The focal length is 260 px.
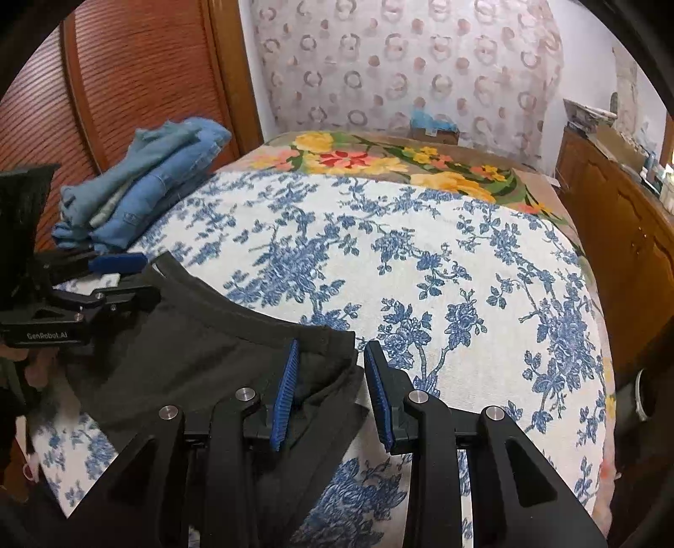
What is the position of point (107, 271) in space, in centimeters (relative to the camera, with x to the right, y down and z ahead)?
(-20.3, -0.8, 17.2)

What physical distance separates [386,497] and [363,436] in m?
0.037

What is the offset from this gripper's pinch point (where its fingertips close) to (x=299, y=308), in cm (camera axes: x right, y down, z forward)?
(-2.2, -1.7, 4.9)

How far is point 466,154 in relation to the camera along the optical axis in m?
1.019

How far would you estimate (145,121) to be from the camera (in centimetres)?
67.1

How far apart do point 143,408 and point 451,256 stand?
0.249m

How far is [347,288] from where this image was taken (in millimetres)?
187

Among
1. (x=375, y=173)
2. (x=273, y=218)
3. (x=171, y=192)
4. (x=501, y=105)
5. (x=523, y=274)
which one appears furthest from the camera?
(x=501, y=105)

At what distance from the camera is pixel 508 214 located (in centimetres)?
22.9

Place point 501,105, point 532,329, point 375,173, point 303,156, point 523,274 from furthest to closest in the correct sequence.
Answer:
point 501,105 → point 303,156 → point 375,173 → point 523,274 → point 532,329

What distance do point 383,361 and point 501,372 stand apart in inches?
3.61

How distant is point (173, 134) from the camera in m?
0.287

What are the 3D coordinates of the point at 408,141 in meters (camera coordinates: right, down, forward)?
(0.393, -0.693, 1.126)

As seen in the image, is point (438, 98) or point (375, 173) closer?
point (375, 173)

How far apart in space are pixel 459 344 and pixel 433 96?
1.941 meters

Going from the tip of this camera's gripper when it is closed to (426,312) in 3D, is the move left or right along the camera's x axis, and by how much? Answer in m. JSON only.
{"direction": "right", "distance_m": 0.063}

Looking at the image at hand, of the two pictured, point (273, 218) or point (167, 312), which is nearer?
point (167, 312)

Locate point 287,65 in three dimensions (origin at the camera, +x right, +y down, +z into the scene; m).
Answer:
(-0.344, -1.713, 1.534)

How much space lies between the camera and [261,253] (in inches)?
8.77

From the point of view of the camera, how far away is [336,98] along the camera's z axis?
1.655 m

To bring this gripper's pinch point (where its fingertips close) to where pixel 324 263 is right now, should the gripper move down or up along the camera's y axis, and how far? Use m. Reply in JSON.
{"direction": "up", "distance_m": 0.050}

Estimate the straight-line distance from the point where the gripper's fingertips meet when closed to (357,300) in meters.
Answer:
0.057

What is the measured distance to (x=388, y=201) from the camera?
0.848 feet

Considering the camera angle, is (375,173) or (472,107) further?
(472,107)

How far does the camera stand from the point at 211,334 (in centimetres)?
14.9

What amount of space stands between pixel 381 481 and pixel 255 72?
2.504 metres

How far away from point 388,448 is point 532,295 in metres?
0.176
